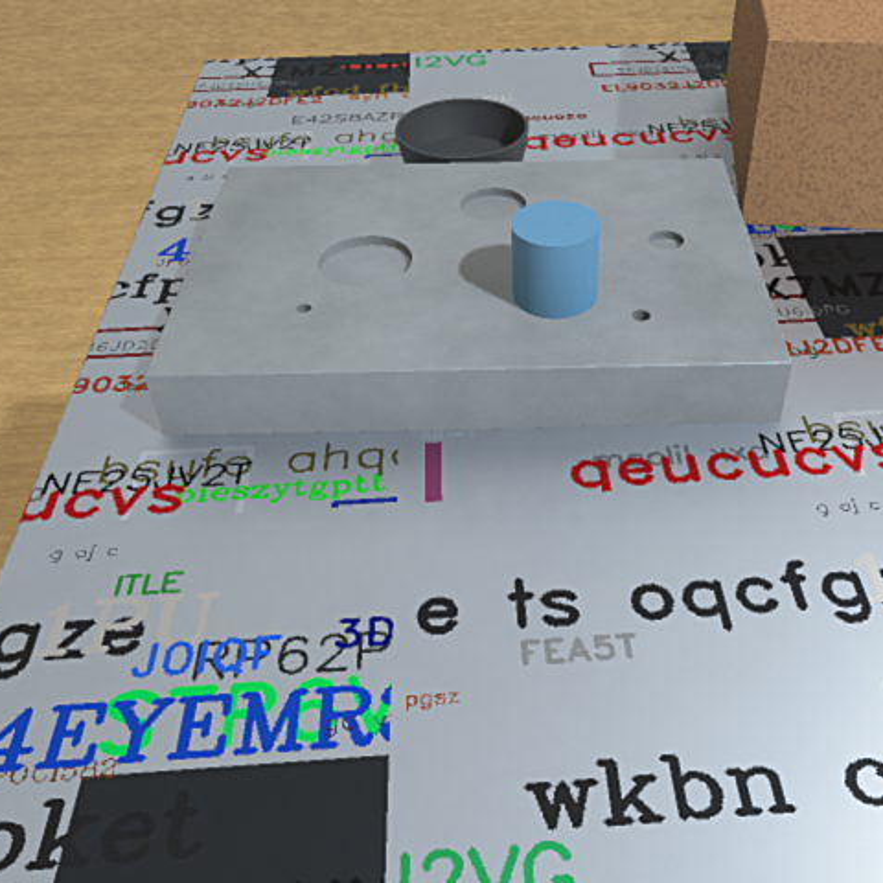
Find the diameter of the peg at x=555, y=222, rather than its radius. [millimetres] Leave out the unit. 31
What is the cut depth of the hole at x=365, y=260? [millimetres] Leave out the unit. 4
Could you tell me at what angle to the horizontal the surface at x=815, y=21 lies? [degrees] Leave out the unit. 0
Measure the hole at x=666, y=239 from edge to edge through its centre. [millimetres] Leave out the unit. 14
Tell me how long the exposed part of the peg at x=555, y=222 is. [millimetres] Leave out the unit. 30
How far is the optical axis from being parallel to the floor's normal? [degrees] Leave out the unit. 48
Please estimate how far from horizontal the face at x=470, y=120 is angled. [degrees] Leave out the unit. 78
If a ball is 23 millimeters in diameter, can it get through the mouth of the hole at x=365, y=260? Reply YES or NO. YES
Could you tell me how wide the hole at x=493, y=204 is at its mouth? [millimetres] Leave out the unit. 27
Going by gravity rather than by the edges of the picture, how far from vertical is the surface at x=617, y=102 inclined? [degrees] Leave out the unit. 90
